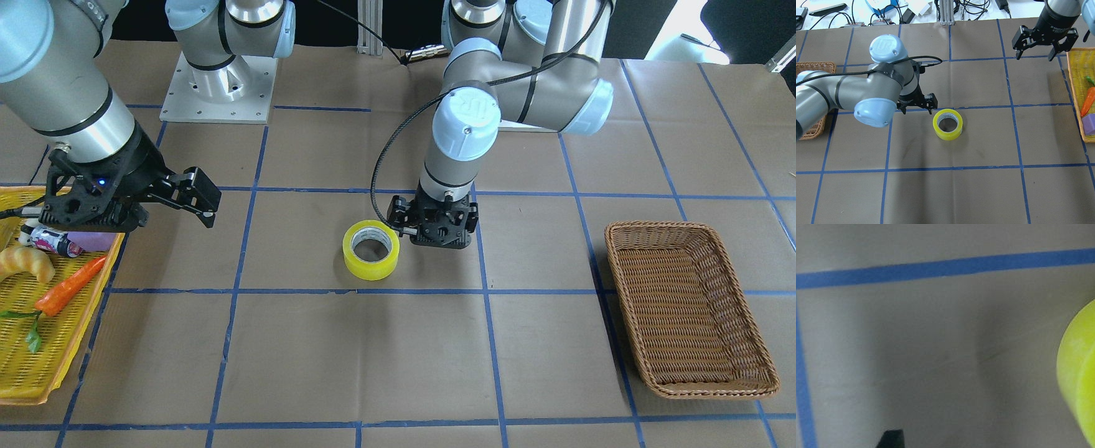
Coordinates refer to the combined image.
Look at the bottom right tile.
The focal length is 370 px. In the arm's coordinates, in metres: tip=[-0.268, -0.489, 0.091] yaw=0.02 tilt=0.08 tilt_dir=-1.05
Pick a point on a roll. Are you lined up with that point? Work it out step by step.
Roll: pixel (1083, 367)
Spot straight below the gripper: (998, 366)
Offset right in the image ≈ 0.043 m
Offset up in the image ≈ 0.014 m
Image right, in the arm's axes = (cos(yaw), sin(yaw)) = (cos(0.02), sin(0.02)) = (1.000, 0.020)
Image up, in the arm's axes = (-sin(yaw), cos(yaw)) = (-0.020, 1.000)
Move = offset right × image right + offset up × image up = 0.043 × (1.000, 0.020) + 0.014 × (-0.020, 1.000) = (0.043, 0.015) m
Goal = tip + move = (-0.268, -0.489) + (0.043, 0.015) = (-0.225, -0.474) m
Length of the move = √(0.043² + 0.015²) = 0.046 m
Lined up (within 0.02 m)? 0.046 ≥ 0.02, so no
